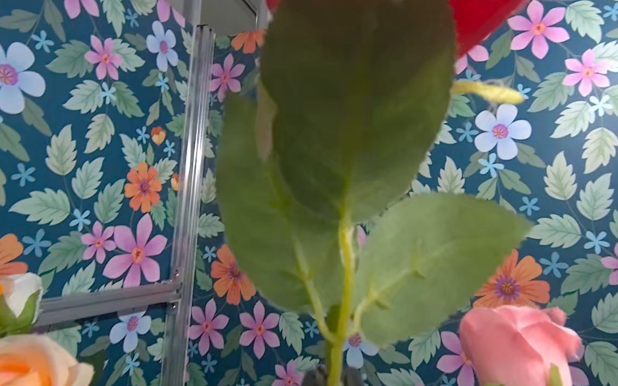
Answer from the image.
Out of the surface at 132,0 and the surface at 601,285, the one further from the camera is the surface at 132,0.
The surface at 146,56 is at a depth of 71.2 cm.
The surface at 152,216 sits 73.5 cm from the camera.
Of the surface at 210,40 and the surface at 545,50, the more remote from the camera is the surface at 210,40.
The estimated depth of the surface at 130,216 from the camera is 68.8 cm.
The estimated distance from the surface at 545,50 to the surface at 152,216 is 76.3 cm.
